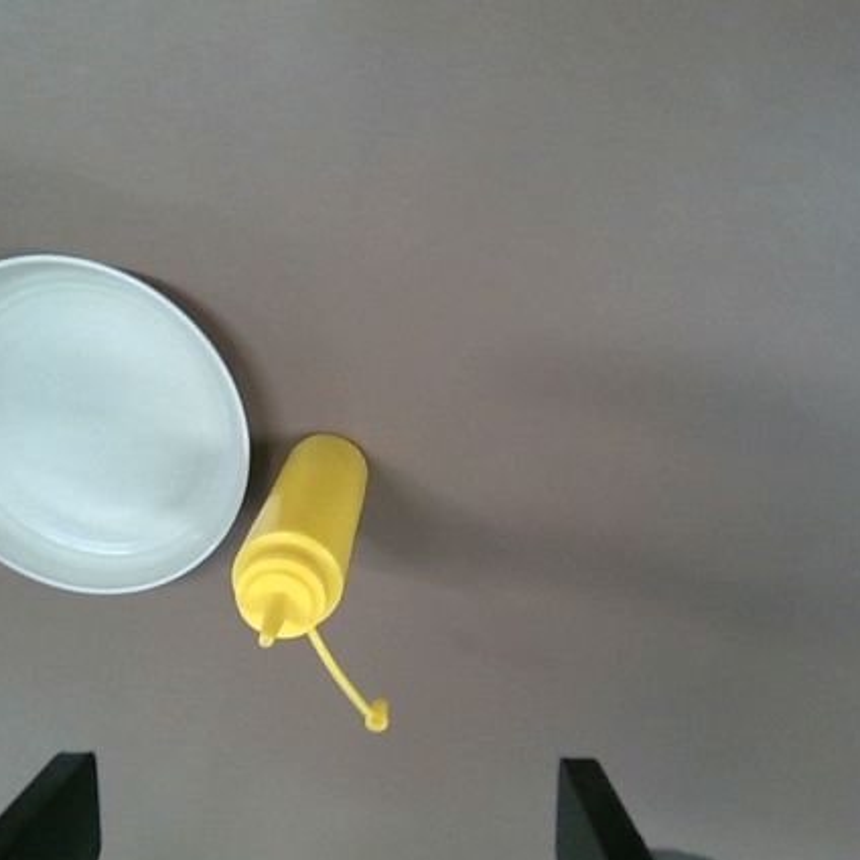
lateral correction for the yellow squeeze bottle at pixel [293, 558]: Left
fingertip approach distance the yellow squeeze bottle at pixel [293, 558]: 159 mm
